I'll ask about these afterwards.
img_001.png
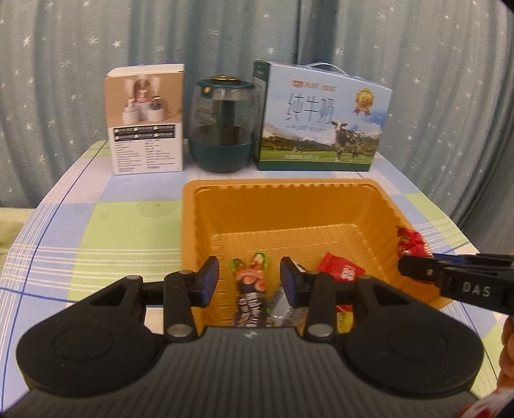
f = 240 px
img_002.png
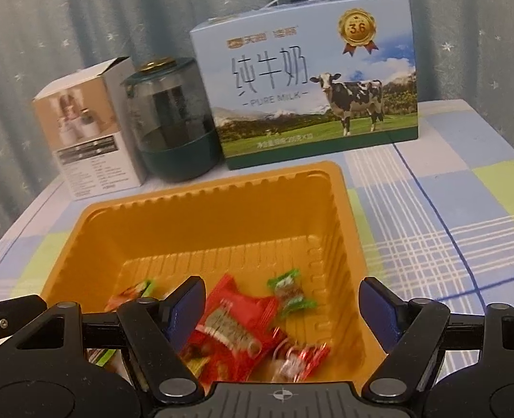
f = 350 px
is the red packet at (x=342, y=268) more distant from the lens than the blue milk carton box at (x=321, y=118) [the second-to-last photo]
nope

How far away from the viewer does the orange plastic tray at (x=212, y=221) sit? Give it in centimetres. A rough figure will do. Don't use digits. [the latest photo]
thirty-five centimetres

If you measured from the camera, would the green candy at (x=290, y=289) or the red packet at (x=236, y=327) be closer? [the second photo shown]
the red packet

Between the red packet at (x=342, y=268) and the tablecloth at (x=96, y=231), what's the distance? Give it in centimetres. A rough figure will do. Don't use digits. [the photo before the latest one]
thirty-one centimetres

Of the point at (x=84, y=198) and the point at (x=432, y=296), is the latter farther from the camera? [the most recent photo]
nope

